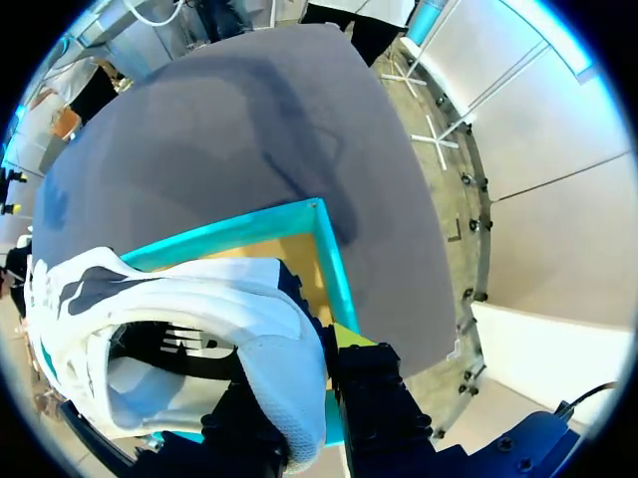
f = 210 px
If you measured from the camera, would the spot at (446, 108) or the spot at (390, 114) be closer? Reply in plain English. Measured from the camera, the closer of the spot at (446, 108) and the spot at (390, 114) is the spot at (390, 114).
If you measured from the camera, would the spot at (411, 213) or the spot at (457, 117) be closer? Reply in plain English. Measured from the camera, the closer of the spot at (411, 213) and the spot at (457, 117) is the spot at (411, 213).
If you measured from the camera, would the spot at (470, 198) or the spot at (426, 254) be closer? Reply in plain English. Measured from the camera, the closer of the spot at (470, 198) and the spot at (426, 254) is the spot at (426, 254).
